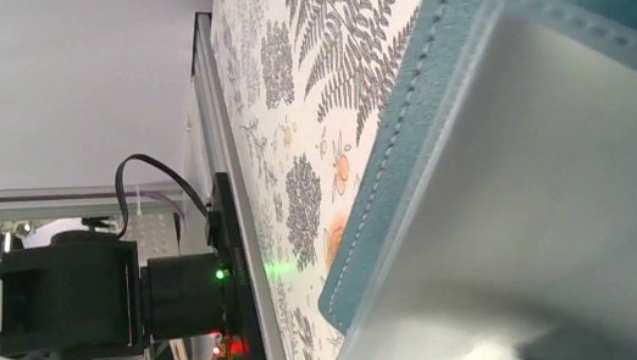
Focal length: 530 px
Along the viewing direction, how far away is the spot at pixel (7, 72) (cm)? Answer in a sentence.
It's roughly 58.1 centimeters from the lens.

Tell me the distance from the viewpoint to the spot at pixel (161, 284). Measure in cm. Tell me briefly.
Somewhere near 38.0 centimeters.

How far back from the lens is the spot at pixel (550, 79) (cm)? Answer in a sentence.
It's 5.9 centimeters away.

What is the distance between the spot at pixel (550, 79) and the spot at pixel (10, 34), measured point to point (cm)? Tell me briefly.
Estimated: 60.7 centimeters.

